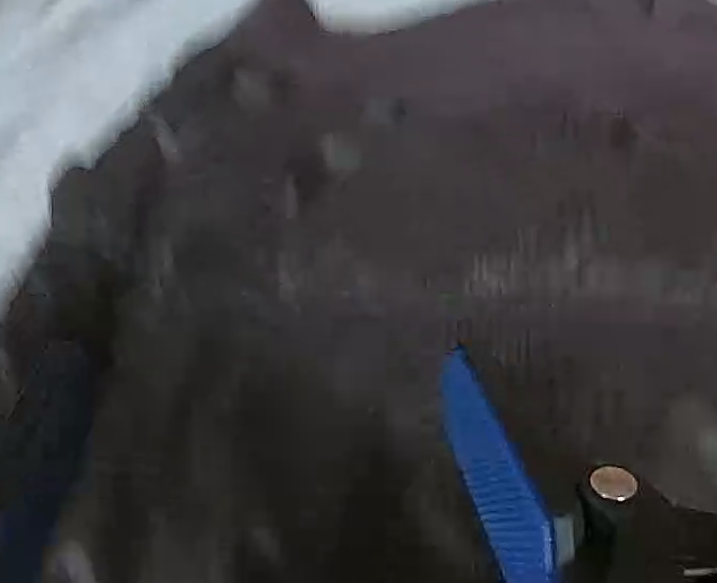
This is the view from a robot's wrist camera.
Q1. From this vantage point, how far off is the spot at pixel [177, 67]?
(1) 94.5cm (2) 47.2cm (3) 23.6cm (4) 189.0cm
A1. 3

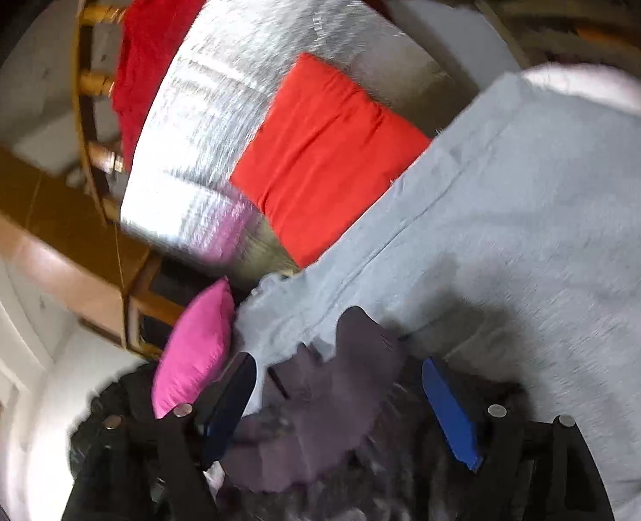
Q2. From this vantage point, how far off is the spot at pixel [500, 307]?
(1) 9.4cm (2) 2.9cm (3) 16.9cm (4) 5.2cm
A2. 3

